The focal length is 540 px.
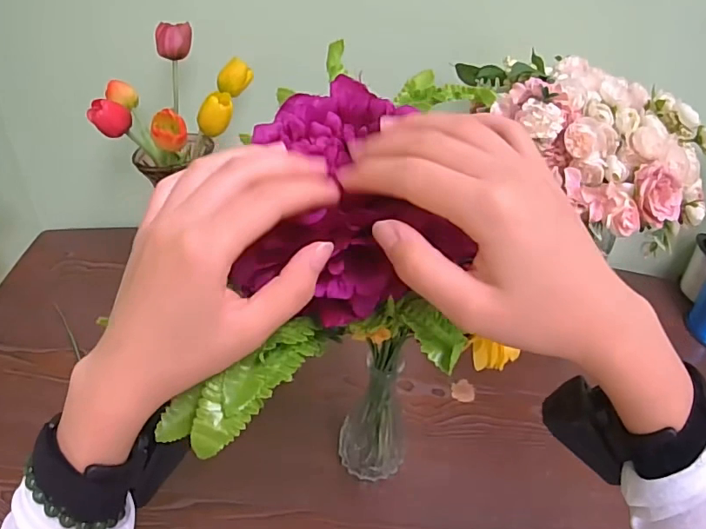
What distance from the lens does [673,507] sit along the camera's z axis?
0.216 m

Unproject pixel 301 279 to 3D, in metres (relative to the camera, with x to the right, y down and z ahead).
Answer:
(-0.023, 0.007, 0.238)

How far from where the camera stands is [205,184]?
0.228 m

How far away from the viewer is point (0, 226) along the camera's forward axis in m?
0.818

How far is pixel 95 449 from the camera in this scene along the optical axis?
0.219m

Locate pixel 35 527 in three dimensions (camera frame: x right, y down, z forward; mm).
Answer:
(-162, 131, 214)

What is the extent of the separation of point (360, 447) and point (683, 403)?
329 mm

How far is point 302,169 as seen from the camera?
248 mm

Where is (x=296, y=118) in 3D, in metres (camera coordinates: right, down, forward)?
(-0.029, -0.084, 0.296)

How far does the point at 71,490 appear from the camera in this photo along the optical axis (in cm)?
21.8

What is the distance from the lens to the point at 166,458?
0.912 feet

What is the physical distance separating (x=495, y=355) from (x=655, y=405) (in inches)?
4.37

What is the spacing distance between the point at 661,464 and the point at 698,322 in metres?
0.643

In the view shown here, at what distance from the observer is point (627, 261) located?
0.810 meters

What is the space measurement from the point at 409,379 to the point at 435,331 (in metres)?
0.368

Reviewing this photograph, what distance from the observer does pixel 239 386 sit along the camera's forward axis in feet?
0.834
